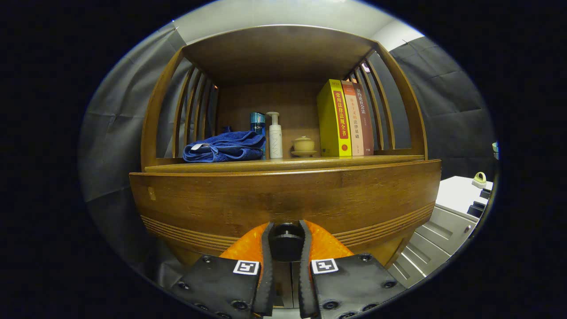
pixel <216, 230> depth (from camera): 150 millimeters
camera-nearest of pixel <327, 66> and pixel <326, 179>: Pixel <326, 179>
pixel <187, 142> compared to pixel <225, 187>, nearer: Pixel <225, 187>
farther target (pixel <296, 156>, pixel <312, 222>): Pixel <296, 156>
